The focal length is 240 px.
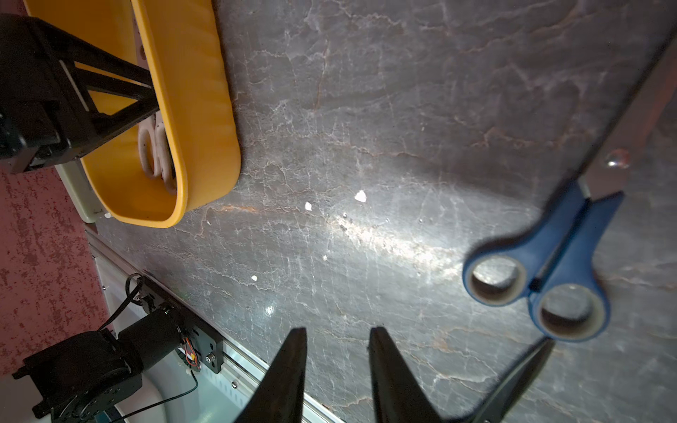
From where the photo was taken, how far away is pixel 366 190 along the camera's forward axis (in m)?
0.168

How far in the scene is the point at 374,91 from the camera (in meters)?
0.148

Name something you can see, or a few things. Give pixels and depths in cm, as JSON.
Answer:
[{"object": "desk", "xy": [366, 146], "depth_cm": 16.0}, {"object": "blue scissors", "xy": [549, 263], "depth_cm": 12.6}]

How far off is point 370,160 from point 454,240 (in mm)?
72

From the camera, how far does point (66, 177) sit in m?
0.341

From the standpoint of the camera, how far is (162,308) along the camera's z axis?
0.361 metres

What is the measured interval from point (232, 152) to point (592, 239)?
0.766ft

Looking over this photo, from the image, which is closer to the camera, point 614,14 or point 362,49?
point 614,14

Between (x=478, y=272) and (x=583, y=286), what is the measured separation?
45mm

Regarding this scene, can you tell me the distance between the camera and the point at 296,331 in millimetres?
91

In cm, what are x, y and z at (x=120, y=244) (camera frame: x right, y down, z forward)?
(-37.8, 6.0, 42.0)

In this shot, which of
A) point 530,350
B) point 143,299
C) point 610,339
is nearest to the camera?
point 610,339

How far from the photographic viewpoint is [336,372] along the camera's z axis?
23.9cm

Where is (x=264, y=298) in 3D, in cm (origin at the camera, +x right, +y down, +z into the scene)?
(-7.7, 9.2, 26.1)

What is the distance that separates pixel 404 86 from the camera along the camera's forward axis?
0.139 meters

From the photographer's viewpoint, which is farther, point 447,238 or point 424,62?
point 447,238

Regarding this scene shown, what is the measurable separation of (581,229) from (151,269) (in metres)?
0.502

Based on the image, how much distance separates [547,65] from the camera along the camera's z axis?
0.109 m
